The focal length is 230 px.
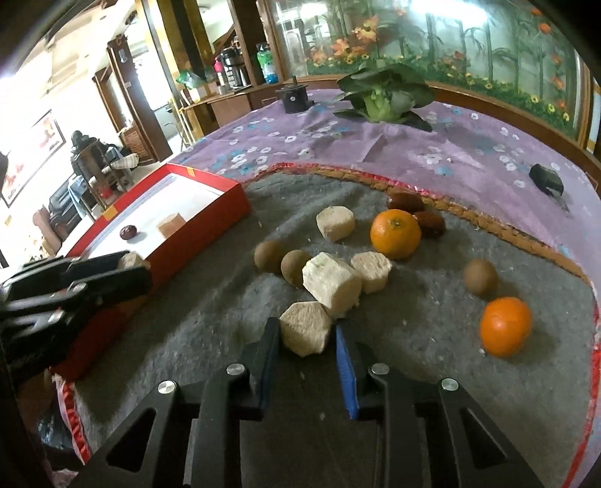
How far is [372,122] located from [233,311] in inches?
13.67

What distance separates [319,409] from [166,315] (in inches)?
4.96

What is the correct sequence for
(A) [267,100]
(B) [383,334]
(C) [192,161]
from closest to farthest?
(B) [383,334], (C) [192,161], (A) [267,100]

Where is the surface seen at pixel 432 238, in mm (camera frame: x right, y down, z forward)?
(96, -21, 152)

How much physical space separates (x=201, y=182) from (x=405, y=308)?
26.7 centimetres

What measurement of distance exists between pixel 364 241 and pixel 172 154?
392.8 cm

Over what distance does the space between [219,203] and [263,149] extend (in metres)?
0.189

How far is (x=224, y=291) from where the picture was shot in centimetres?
15.6

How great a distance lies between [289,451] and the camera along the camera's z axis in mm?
89

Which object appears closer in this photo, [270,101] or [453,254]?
[453,254]

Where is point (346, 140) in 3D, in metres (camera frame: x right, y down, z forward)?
(0.061, -0.179, 0.287)

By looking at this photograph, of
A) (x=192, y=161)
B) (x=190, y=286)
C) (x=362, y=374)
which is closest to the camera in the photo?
(x=362, y=374)

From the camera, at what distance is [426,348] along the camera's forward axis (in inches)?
4.35

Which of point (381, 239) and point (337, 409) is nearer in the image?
point (337, 409)

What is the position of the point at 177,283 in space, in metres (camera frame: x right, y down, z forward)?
(-0.103, 0.013, 0.169)

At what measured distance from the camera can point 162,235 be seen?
0.701ft

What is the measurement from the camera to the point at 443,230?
144 millimetres

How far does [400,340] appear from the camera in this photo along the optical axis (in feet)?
0.384

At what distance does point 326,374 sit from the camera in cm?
11.3

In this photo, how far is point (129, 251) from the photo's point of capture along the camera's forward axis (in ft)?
0.424

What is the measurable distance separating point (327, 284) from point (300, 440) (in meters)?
0.084

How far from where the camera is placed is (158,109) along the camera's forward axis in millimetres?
2903

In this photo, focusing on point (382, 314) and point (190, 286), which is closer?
point (382, 314)
